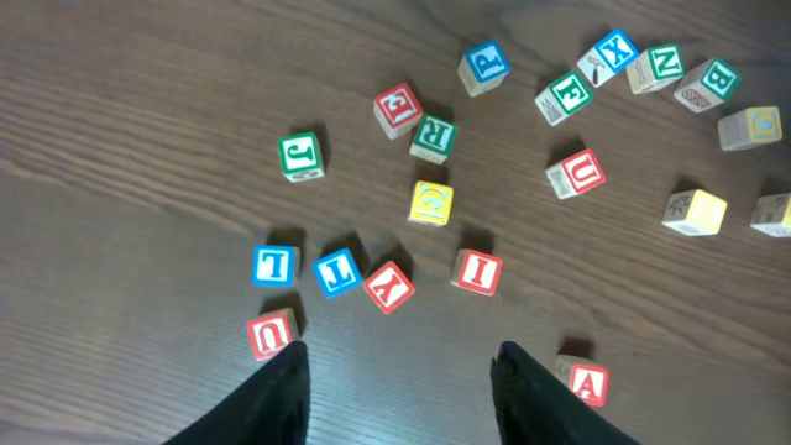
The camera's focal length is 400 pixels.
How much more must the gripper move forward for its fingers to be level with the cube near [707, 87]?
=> about 11.5 inches
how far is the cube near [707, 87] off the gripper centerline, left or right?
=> 10.6 inches right
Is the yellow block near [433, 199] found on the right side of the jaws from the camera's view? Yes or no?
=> yes
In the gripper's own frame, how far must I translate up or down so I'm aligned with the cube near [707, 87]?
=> 1.1 inches up
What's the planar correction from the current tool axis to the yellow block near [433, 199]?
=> 1.1 inches right, then 2.0 inches down
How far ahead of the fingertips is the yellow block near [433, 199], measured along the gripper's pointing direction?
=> about 8.8 inches
